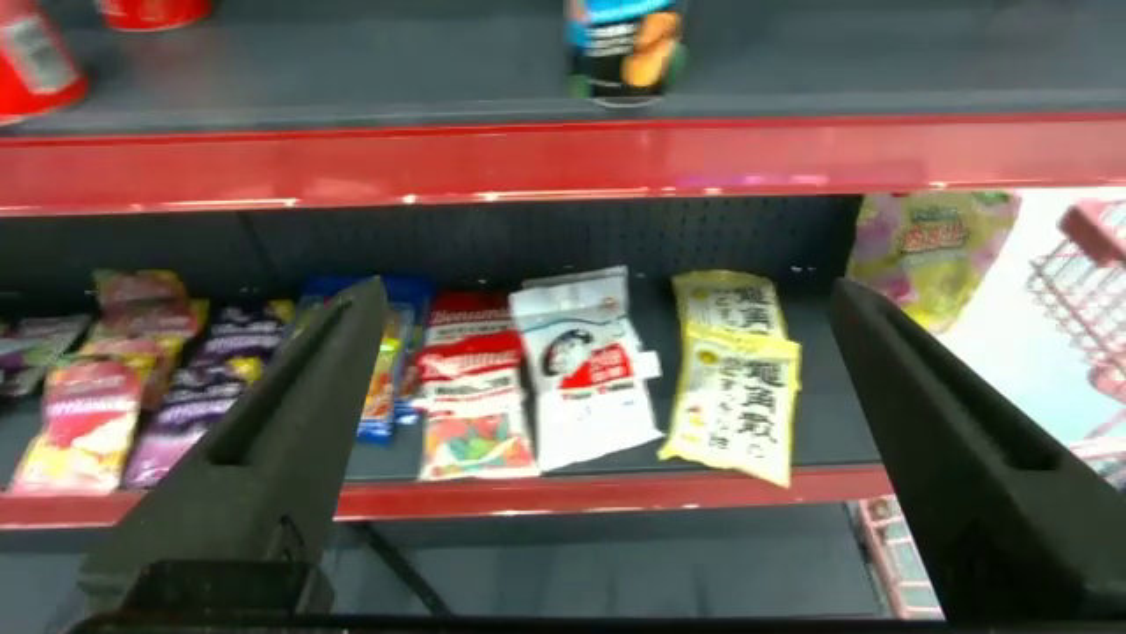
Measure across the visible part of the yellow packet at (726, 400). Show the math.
Actual span ≈ 12.5 cm
Edge pixels: (677, 390), (792, 415)
Apparent span = √((792 - 677)² + (415 - 390)²) = 118 px
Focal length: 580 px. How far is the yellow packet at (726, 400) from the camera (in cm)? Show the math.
Distance from the camera = focal length × actual span / apparent span = 580 × 12.5 / 118 = 61.4 cm
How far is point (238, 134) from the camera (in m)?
0.300
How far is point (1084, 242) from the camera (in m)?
0.569
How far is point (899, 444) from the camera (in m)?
0.100
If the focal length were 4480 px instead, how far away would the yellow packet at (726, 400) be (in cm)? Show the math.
Distance from the camera = focal length × actual span / apparent span = 4480 × 12.5 / 118 = 474.6 cm
